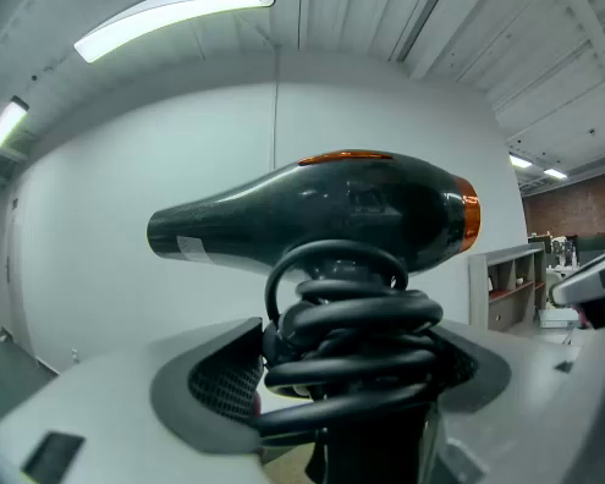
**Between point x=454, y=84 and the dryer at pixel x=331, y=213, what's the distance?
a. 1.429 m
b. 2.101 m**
b.

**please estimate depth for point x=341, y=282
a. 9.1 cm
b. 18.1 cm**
a.

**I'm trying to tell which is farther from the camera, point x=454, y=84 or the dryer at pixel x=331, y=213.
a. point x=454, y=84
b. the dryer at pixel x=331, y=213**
a.

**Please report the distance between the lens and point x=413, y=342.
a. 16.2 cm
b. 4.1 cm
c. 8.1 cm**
c.

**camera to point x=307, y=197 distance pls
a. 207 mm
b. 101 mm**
b.

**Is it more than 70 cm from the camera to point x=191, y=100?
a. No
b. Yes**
b.

